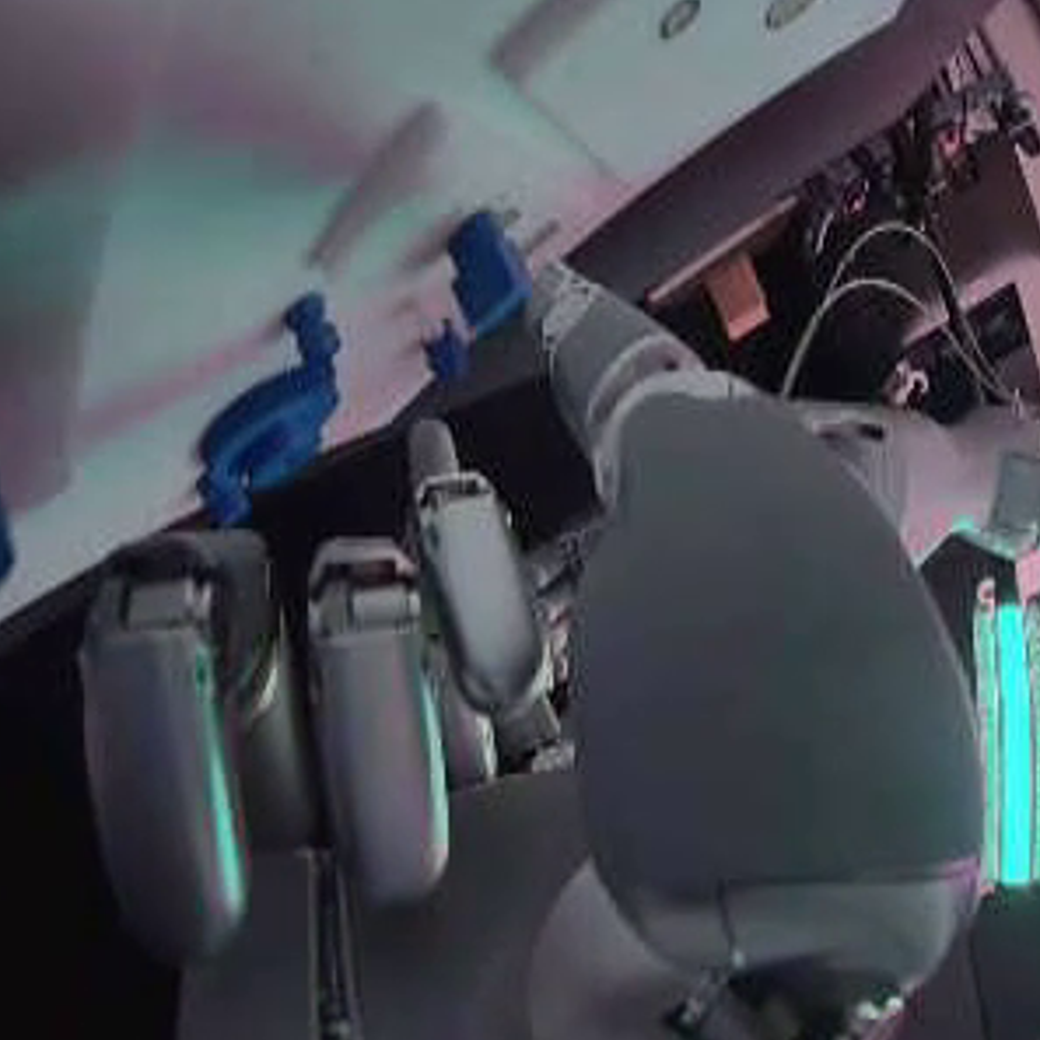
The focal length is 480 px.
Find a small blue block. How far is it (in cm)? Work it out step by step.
Location: (491, 281)
Opposite edges: (466, 218), (507, 322)
Size in pixels = √((507 − 466)² + (322 − 218)²) = 112 px
Physical size ≈ 3.2 cm
Depth = focal length × physical size ÷ size in pixels = 480 × 3.2 ÷ 112 = 13.7 cm
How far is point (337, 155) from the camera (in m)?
0.09
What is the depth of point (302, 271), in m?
0.12
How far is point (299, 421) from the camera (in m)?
0.17
